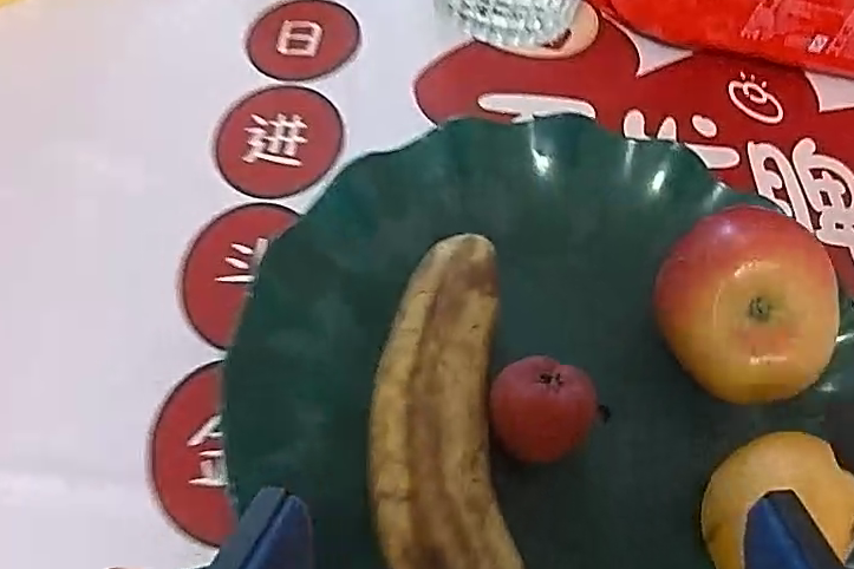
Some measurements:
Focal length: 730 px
Input: Should a claim that the red-yellow apple takes up more space than the small red fruit at <541, 407> be corrected?
Output: No
Input: Which edge of the photo, left or right, is the red-yellow apple nearer to?
Output: Right
Input: If you sort the orange at <781, 465> and the spotted banana by negative x ascending, which is at index 0, the spotted banana or the orange at <781, 465>?
Output: The orange
Input: If I'm setting the small red fruit at <541, 407> down, will it need more room than the red-yellow apple?
Output: No
Input: Moving your eyes downward from the top of the picture, which do you hit first: the red-yellow apple or the spotted banana?
Output: The red-yellow apple
Input: If a pointer moved straight across the picture from right to left, would it pass the small red fruit at <541, 407> before the red-yellow apple?
Output: No
